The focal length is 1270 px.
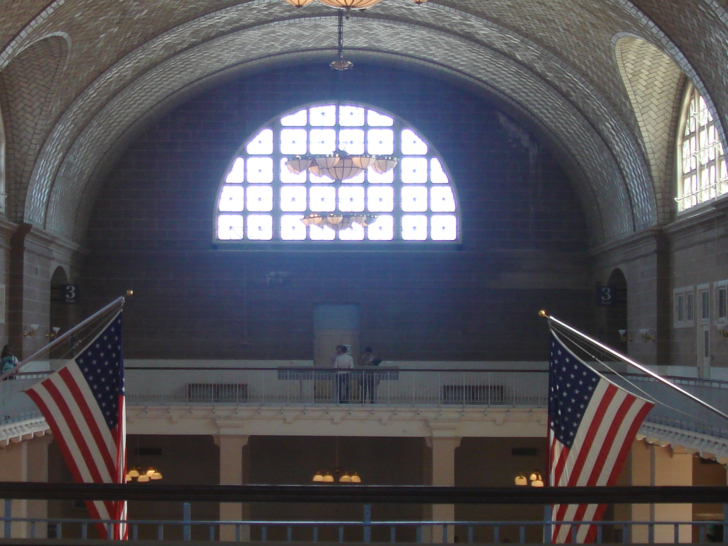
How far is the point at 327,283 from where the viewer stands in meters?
36.1

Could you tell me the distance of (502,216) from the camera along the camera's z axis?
119 ft

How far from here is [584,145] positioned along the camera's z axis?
112ft

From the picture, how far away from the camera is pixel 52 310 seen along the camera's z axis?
3347 cm

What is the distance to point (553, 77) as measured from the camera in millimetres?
31986

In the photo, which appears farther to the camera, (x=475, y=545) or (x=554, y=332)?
(x=554, y=332)

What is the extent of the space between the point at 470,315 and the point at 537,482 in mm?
5997

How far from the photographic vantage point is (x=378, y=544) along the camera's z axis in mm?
4036

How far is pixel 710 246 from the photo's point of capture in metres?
27.1

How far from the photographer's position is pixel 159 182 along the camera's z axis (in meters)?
35.8

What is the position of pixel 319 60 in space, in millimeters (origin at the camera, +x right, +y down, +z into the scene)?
(-1280, -6037, 36030)

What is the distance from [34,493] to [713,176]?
2455 cm

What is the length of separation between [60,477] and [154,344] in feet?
15.3

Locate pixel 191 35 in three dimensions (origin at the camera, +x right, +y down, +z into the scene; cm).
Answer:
(-428, -592, 3134)

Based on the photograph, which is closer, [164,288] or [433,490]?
[433,490]

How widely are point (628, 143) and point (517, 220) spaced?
19.8 feet

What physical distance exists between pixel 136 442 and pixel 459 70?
44.2 ft

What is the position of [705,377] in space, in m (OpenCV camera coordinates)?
(7.17, 2.21, 27.36)

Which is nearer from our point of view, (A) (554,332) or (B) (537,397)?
(A) (554,332)

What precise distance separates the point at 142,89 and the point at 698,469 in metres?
16.6

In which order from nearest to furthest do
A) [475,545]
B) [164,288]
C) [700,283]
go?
[475,545] < [700,283] < [164,288]

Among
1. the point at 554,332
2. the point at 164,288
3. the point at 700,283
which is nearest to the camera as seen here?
the point at 554,332

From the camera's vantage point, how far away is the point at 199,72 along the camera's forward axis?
114 ft
